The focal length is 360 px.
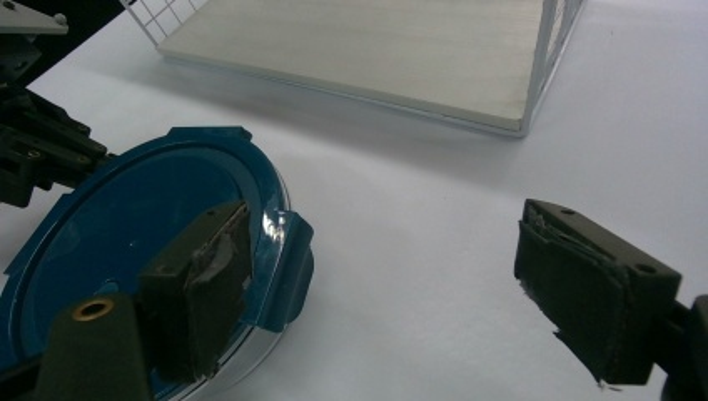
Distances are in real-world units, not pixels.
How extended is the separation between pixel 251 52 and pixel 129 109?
14.2 cm

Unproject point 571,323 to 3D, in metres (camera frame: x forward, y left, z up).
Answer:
(0.076, -0.046, -0.026)

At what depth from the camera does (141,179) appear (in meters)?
0.197

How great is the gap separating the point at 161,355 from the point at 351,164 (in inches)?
7.87

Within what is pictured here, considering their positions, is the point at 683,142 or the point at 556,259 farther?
the point at 683,142

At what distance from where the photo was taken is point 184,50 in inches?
15.03

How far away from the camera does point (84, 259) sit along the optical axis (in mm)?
184

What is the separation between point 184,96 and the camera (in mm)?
357

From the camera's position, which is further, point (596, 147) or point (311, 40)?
point (311, 40)

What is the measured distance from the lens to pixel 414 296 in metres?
0.197

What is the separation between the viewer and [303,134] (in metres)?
0.285

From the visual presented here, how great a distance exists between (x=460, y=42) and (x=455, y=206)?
0.139m

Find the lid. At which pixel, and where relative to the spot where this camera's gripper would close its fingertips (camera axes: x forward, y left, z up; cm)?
[126,226], offset (7.7, 12.8, -0.7)

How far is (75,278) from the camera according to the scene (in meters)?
0.180

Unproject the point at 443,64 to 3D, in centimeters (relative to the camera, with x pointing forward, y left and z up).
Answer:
(27.0, -6.7, 10.1)

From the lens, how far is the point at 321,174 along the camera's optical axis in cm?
25.9

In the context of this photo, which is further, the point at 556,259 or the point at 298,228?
the point at 298,228

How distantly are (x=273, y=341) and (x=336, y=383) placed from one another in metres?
0.043
